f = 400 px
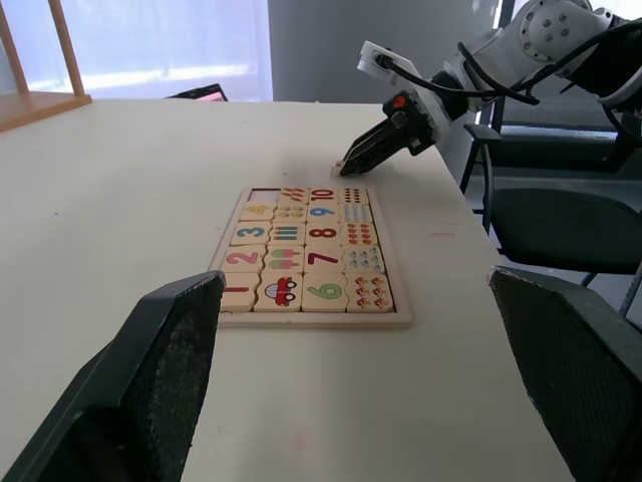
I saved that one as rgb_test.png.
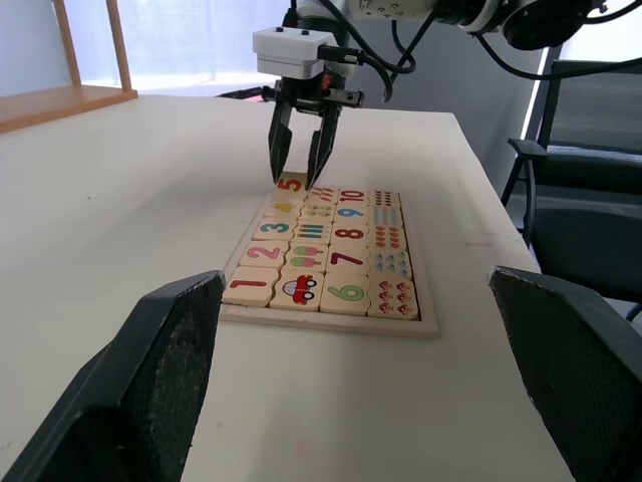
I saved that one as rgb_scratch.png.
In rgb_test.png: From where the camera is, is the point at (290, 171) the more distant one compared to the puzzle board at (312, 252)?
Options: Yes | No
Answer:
Yes
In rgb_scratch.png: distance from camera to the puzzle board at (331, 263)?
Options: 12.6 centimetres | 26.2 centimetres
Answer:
26.2 centimetres
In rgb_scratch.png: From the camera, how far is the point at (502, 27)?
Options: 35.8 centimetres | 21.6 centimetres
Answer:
35.8 centimetres
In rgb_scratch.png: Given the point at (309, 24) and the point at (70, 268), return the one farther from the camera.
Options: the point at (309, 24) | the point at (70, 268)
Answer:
the point at (309, 24)
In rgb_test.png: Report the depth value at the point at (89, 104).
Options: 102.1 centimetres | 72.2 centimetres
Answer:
72.2 centimetres
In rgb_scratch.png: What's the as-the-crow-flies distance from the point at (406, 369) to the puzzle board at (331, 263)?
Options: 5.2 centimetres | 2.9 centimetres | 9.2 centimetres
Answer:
9.2 centimetres
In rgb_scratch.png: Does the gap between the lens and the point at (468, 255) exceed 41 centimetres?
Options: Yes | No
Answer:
No
